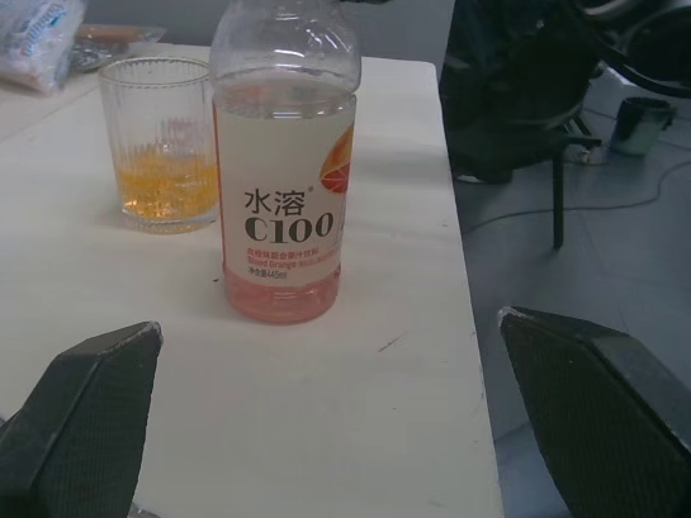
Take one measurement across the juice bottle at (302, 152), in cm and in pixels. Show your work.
Real size ~ 5.6 cm
Edges: (218, 152), (350, 152)
Apparent size = 350 - 218 = 132 px
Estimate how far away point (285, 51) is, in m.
0.186
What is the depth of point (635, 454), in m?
0.063
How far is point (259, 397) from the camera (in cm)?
21.5
